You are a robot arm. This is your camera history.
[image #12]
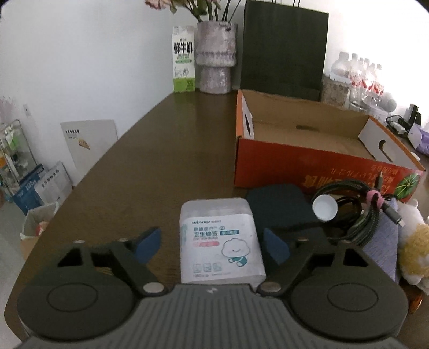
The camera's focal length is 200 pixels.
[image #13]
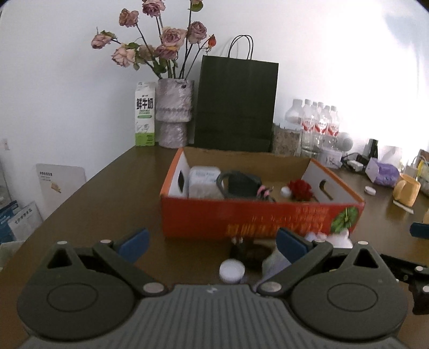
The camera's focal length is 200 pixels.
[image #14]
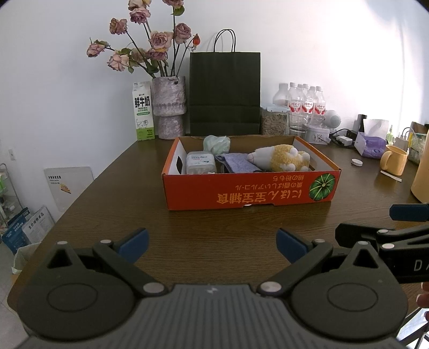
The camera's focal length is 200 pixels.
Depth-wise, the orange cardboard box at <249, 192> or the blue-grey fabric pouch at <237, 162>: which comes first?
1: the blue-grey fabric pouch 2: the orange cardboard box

2

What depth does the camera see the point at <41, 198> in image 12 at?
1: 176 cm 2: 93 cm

2

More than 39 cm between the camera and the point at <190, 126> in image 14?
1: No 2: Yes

2

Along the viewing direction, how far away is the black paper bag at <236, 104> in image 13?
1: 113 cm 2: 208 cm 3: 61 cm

3

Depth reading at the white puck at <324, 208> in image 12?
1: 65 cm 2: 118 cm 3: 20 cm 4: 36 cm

3

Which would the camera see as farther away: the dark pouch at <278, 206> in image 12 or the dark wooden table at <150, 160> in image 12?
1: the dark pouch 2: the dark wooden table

2

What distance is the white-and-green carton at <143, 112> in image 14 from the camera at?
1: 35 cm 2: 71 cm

2

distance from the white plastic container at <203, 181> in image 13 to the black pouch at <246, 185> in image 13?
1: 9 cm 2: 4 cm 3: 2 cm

1

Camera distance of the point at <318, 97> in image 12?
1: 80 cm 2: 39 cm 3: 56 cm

3

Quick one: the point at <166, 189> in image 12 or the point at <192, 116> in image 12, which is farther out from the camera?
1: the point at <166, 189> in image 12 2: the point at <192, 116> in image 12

2

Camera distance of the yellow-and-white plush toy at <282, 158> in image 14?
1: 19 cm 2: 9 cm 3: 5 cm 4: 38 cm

4

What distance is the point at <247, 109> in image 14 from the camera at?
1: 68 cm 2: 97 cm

1

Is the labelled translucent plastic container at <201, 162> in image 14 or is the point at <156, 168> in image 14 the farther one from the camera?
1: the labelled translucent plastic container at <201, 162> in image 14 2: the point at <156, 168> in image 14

2

